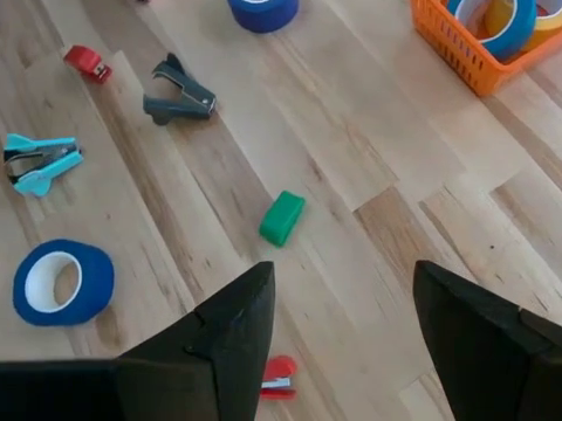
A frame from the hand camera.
Point to the black staple remover. -> column 199, row 103
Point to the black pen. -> no black pen in view
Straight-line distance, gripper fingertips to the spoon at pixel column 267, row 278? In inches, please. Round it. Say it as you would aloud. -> can't see any spoon
Where in the image can you see a green block? -> column 281, row 219
The blue tape roll at pixel column 62, row 282 — how much sideways and how much up or down to line up? In inches, please. Round it. Say it as you would aloud. -> left by eight inches, down by four inches
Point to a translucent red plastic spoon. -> can't see any translucent red plastic spoon
